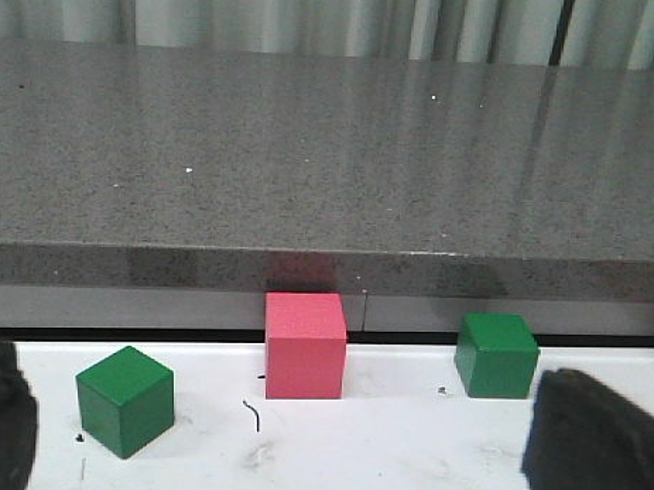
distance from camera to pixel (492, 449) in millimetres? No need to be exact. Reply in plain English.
Depth: 509mm.

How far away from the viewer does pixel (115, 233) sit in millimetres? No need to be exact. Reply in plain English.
I'd estimate 549mm.

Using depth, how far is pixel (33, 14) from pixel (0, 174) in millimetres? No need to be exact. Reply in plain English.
roughly 554mm

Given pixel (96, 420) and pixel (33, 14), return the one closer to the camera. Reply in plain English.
Pixel (96, 420) is nearer the lens.

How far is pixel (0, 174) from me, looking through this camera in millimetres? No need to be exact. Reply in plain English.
Close to 627mm.

